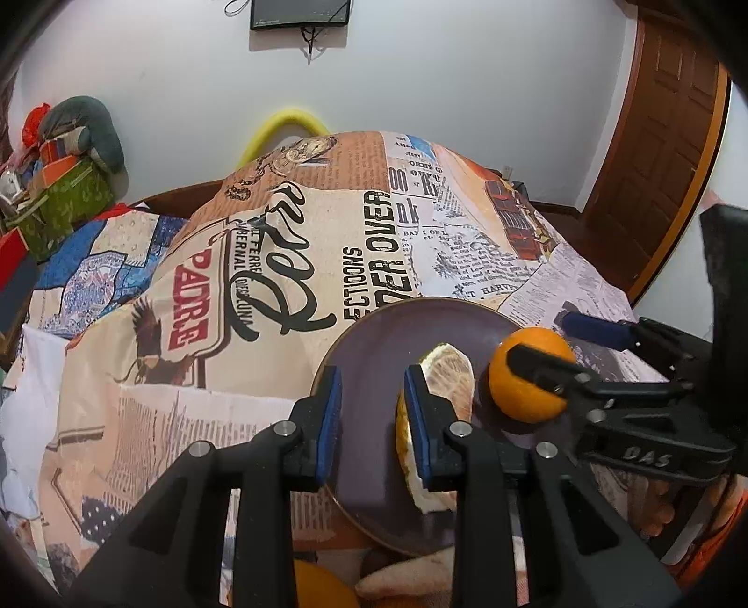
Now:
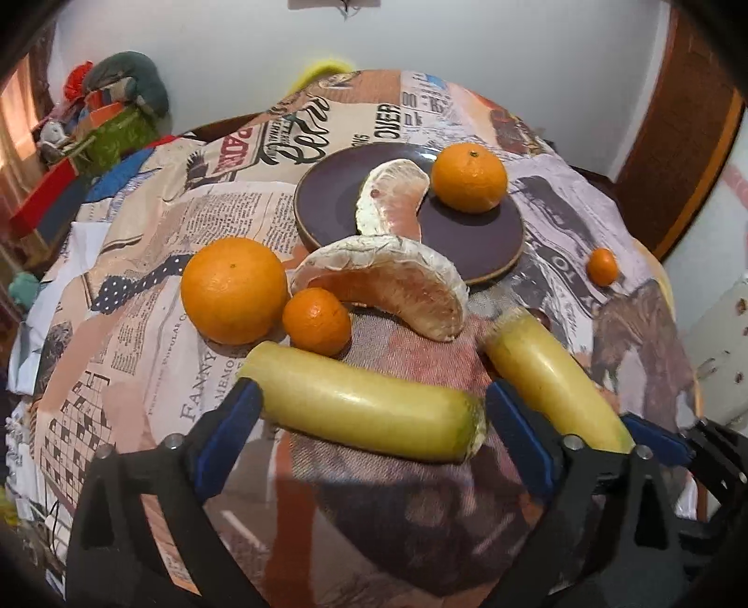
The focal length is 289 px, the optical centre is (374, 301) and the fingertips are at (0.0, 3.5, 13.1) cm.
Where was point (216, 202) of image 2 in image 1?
[195, 439]
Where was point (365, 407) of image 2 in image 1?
out of view
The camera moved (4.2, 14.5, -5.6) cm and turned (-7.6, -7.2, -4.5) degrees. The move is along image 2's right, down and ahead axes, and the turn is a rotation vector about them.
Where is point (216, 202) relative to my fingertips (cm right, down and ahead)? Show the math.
Match in image 1: (195, 439)
Lens distortion: too large to triangulate
Estimated depth ≈ 21.7 cm
Right of the camera ≈ -14.0 cm
Down from the camera ≈ -8.8 cm
From the fingertips = (right, down, depth) − fingertips = (-14.0, -8.8, 21.7) − (0.0, 3.5, 13.1) = (-14.0, -12.3, 8.6) cm
Would the fingertips close on that exact spot? no
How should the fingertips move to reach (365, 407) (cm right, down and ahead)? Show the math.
Match in image 1: out of view, so can't triangulate
Estimated depth ≈ 11.1 cm
Right of the camera ≈ -0.4 cm
Down from the camera ≈ 4.3 cm
From the fingertips = (right, down, depth) − fingertips = (-0.4, 4.3, 11.1) − (0.0, 3.5, 13.1) = (-0.4, 0.8, -2.0) cm
Would the fingertips close on that exact spot? yes
